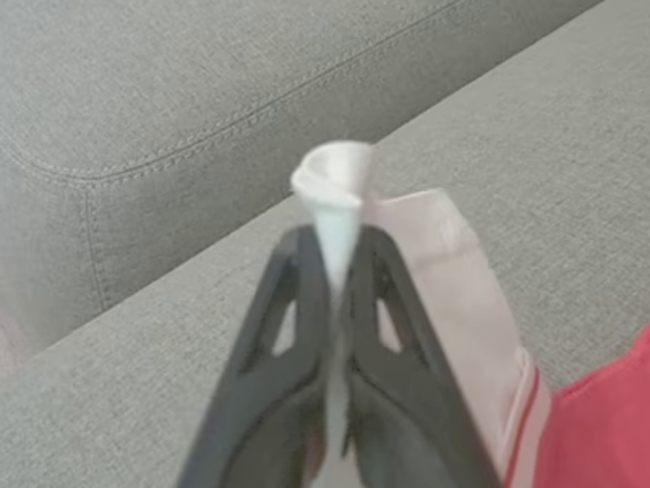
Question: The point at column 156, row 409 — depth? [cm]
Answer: About 27 centimeters.

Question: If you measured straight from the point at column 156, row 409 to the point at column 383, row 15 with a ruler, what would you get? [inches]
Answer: Approximately 13 inches.

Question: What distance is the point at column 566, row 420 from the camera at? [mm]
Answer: Looks like 227 millimeters.

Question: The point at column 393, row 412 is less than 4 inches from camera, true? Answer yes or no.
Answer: Yes.

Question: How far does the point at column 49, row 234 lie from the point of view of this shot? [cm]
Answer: It's 47 centimeters away.

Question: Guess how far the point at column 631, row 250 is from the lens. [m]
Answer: It's about 0.28 meters away.

